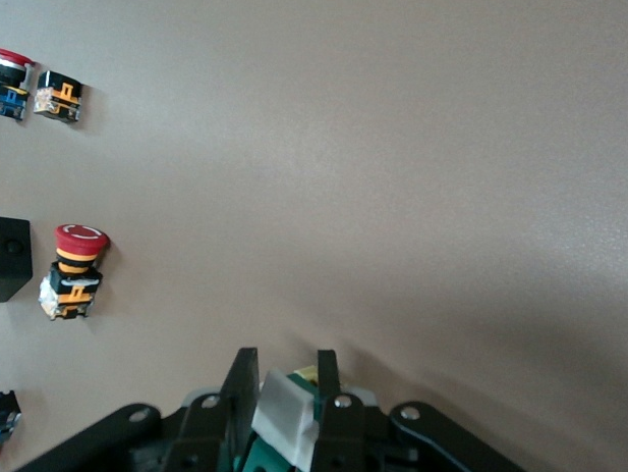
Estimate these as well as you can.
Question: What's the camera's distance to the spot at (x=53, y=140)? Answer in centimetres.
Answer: 42.6 centimeters.

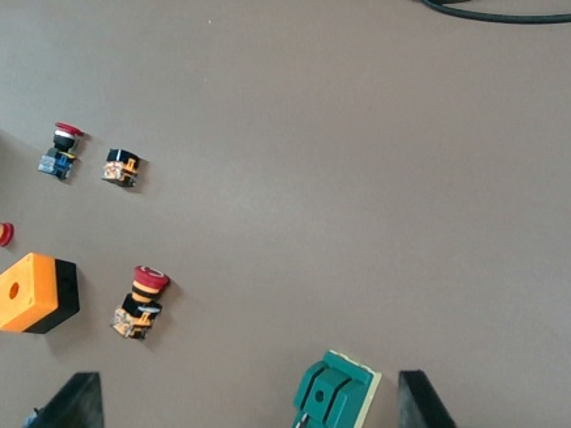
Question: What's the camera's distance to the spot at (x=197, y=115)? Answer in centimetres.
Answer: 63.0 centimeters.

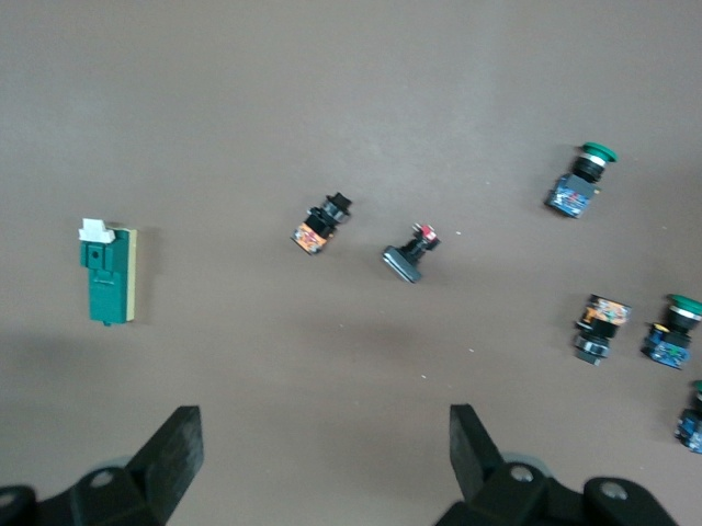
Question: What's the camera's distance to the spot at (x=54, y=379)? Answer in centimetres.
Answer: 59.0 centimeters.

